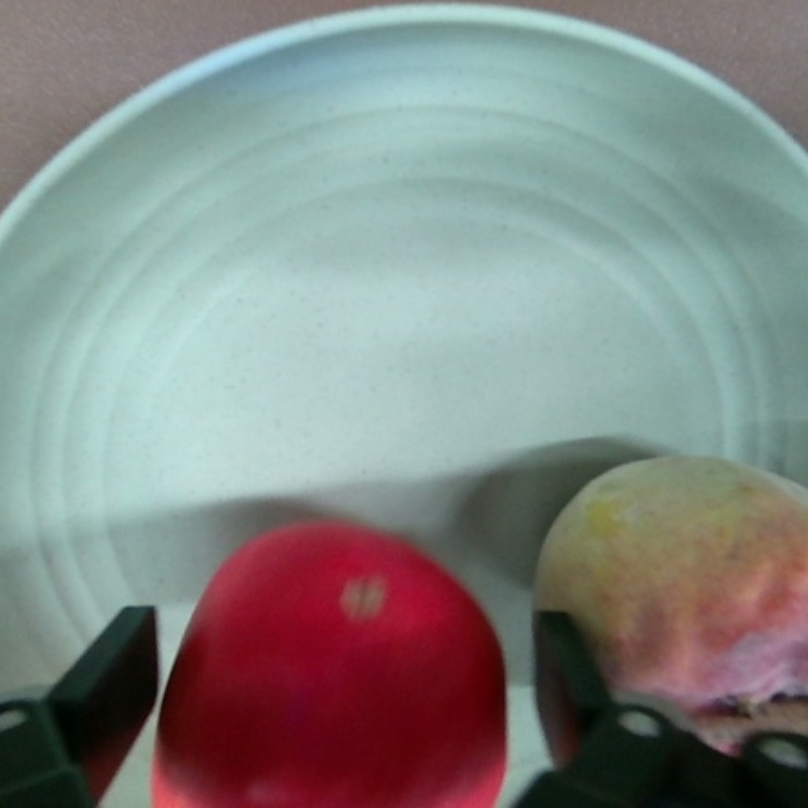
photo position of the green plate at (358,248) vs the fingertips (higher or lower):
Higher
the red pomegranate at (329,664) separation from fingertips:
4 cm
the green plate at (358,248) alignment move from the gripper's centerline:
Right 0 cm / up 9 cm
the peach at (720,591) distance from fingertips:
8 cm
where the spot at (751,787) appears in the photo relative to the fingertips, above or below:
Below
